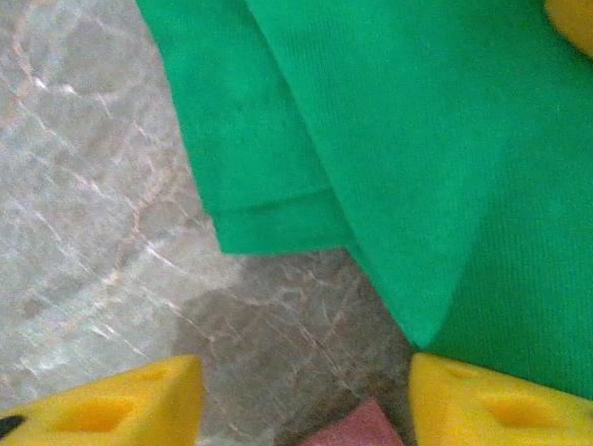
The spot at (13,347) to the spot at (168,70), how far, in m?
0.085
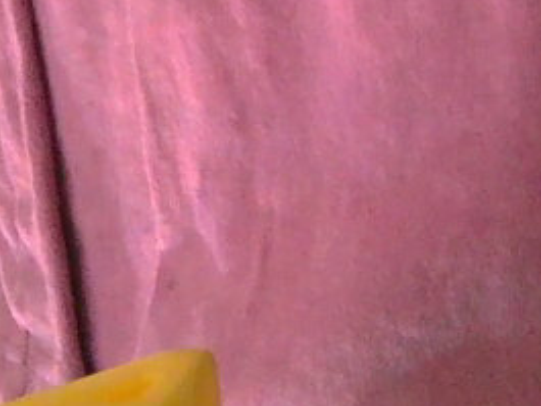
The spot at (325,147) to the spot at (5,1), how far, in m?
0.108
